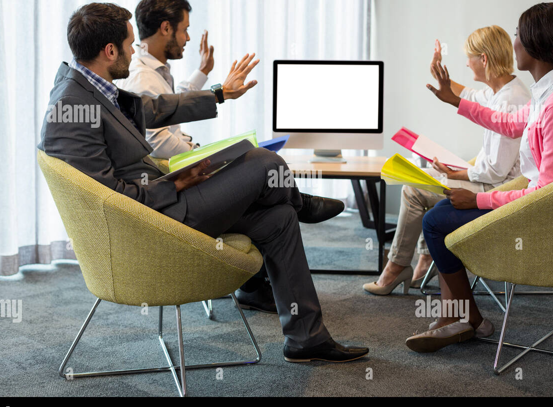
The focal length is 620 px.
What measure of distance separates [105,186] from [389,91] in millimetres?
3491

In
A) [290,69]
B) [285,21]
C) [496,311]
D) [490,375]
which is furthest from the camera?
[285,21]

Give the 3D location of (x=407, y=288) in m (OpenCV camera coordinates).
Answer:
(0.63, 0.41, 2.92)

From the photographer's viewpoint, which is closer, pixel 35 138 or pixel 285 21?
pixel 35 138

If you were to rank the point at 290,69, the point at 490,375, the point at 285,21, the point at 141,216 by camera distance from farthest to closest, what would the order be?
the point at 285,21 > the point at 290,69 > the point at 490,375 > the point at 141,216

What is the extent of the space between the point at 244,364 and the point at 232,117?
8.71 ft

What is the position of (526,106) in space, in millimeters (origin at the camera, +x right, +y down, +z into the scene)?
(1034, -401, 2518)

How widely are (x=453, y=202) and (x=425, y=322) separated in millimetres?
651

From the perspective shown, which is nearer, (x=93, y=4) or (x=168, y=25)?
(x=93, y=4)

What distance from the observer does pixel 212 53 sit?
3112 millimetres

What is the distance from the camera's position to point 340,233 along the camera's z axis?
168 inches

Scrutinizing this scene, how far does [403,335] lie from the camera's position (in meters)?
2.41

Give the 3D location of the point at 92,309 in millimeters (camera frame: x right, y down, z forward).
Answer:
(-601, 348, 2033)

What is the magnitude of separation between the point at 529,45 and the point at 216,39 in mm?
2714

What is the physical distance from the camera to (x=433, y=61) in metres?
2.60

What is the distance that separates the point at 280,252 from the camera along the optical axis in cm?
208

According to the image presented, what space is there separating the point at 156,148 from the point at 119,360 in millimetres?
912

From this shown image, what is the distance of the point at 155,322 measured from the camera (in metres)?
2.60

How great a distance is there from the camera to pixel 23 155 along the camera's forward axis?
10.9 feet

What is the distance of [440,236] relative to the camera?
7.26 ft

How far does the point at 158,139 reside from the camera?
8.69 feet

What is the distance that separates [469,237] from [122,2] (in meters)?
2.66

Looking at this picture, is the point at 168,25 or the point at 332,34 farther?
the point at 332,34
